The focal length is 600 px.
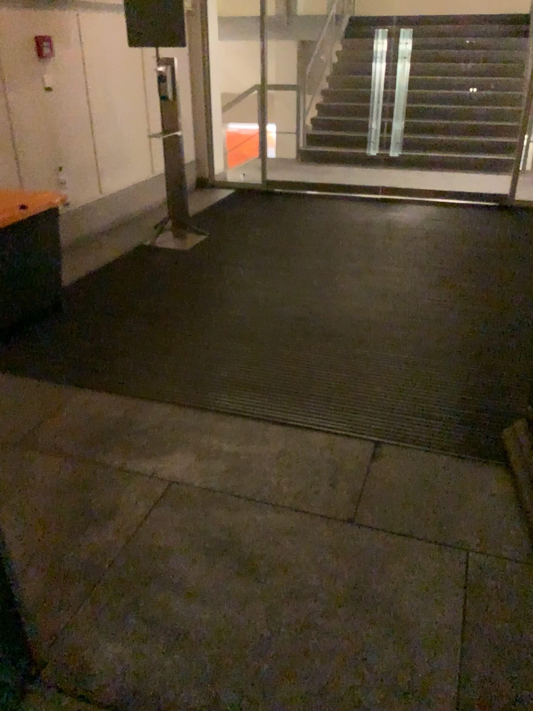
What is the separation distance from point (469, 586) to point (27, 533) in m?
1.40

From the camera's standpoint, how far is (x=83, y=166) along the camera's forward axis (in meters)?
4.74

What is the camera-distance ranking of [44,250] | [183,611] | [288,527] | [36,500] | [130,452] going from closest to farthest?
[183,611]
[288,527]
[36,500]
[130,452]
[44,250]

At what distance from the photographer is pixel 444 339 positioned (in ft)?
10.6

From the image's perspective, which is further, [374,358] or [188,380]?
[374,358]

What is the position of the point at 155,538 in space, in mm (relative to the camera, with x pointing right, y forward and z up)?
(-355, 1926, -618)

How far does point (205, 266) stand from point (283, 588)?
2901mm

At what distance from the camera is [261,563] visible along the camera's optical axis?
72.2 inches

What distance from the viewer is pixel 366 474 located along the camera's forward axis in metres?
2.21

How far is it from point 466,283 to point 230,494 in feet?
8.35

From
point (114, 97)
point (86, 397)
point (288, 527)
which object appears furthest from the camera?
point (114, 97)

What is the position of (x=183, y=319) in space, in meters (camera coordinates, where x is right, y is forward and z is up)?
(-0.48, 3.51, 0.17)

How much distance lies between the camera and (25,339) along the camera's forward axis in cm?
328

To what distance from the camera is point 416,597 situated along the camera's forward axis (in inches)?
67.7

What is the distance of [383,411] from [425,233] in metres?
2.80

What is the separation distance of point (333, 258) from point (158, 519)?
287cm

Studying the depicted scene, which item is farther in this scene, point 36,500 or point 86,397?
point 86,397

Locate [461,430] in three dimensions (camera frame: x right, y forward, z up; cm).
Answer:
(81, 246, -34)

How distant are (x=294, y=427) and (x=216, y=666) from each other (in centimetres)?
110

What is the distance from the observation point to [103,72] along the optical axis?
4785mm

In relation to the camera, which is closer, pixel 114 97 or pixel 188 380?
pixel 188 380

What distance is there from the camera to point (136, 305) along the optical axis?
3.70 meters

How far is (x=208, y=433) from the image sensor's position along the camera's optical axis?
8.07ft
